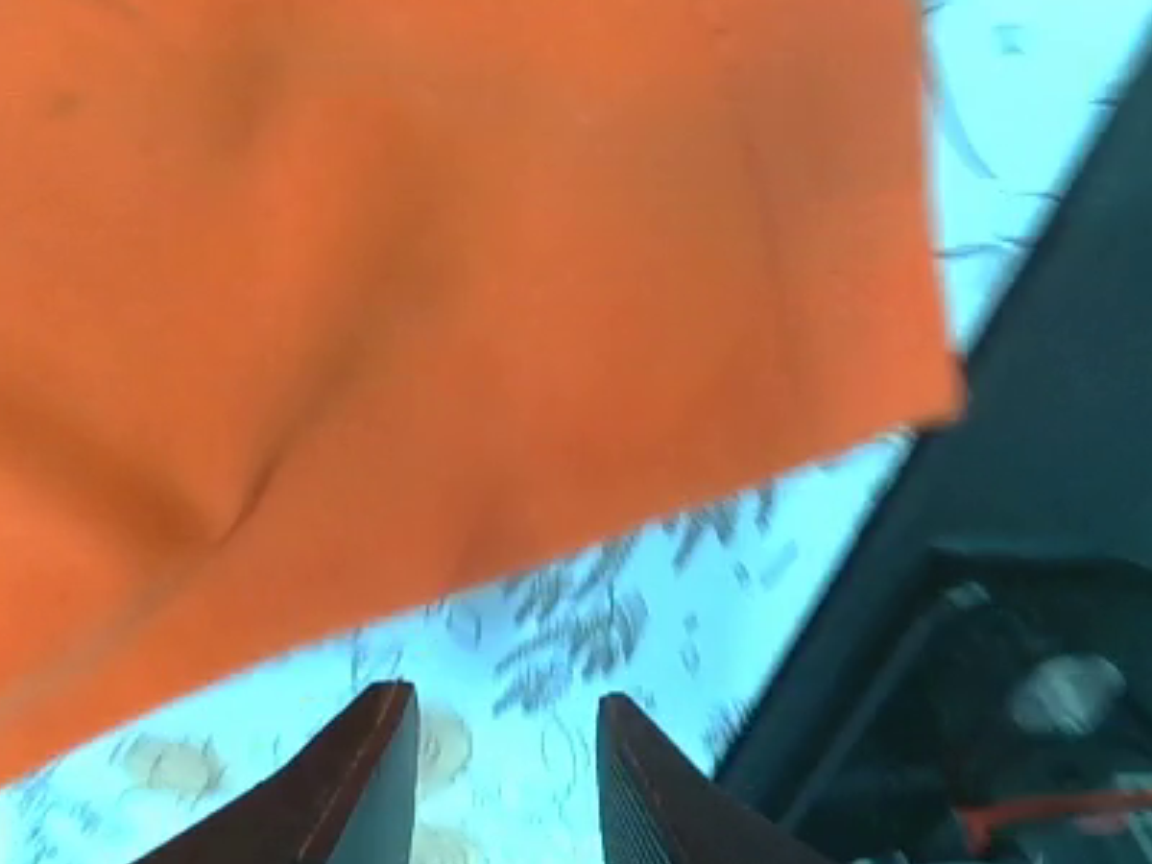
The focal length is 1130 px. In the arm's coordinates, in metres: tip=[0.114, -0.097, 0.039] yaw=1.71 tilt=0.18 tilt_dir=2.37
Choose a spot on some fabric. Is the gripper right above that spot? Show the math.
Fabric: pixel (90, 234)
Spot straight below the gripper: (472, 558)
Error right in the picture ≈ -0.042 m
Error up in the picture ≈ 0.056 m
Picture right, in the arm's axes = (cos(yaw), sin(yaw)) = (cos(1.71), sin(1.71)) = (-0.139, 0.990)
Picture up, in the arm's axes = (-sin(yaw), cos(yaw)) = (-0.990, -0.139)
Move = error right × picture right + error up × picture up = -0.042 × (-0.139, 0.990) + 0.056 × (-0.990, -0.139) = (-0.050, -0.049) m
New position = tip + move = (0.114, -0.097) + (-0.050, -0.049) = (0.064, -0.146) m
Distance to move = √((-0.050)² + (-0.049)²) = 0.070 m
Lined up (within 0.02 m)? 0.070 ≥ 0.02, so no
